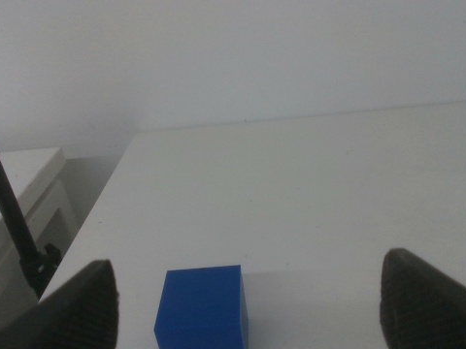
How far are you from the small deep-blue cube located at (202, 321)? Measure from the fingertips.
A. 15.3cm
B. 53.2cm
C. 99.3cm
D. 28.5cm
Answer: A
